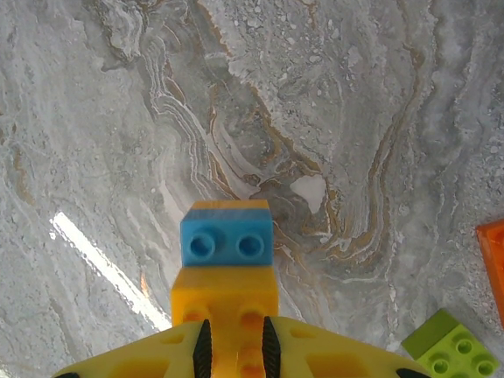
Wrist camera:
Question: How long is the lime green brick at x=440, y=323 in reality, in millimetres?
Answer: 31 millimetres

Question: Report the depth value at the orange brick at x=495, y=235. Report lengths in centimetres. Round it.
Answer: 18 centimetres

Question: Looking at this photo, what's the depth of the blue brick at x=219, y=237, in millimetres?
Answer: 129 millimetres

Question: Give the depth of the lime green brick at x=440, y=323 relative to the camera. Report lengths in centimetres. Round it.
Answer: 19 centimetres

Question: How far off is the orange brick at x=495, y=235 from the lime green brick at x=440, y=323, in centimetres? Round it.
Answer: 6 centimetres

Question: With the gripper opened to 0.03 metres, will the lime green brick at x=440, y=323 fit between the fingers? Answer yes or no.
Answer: yes

